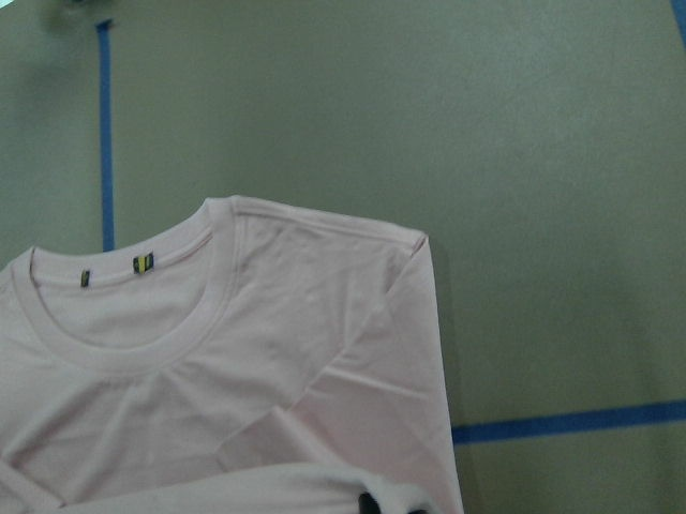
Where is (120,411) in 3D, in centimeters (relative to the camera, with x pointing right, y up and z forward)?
(-15.2, -10.7, 33.7)

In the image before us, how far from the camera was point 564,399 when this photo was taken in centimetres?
26.7

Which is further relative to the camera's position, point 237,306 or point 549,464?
point 237,306

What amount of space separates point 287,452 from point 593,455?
17.0 cm

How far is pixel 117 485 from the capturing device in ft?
1.072

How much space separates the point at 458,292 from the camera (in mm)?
293

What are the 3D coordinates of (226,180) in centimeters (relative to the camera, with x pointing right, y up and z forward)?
(-8.3, 5.3, 35.1)

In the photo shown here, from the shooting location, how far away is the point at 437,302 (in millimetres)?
294

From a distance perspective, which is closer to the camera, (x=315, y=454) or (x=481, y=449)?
(x=481, y=449)

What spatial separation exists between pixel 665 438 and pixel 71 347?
1.235 feet

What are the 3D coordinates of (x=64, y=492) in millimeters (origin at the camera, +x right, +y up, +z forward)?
(-190, -161, 336)

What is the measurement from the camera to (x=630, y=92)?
28.9 centimetres

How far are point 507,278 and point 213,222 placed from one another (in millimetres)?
198

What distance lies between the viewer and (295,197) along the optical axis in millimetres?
334

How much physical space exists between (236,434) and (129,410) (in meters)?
0.082

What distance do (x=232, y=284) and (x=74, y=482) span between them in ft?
0.567

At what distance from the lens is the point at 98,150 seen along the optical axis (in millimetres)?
387

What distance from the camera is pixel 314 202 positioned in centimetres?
32.9

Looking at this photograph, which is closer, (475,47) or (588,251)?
(588,251)

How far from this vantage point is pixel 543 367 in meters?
0.273

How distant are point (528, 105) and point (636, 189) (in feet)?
0.259
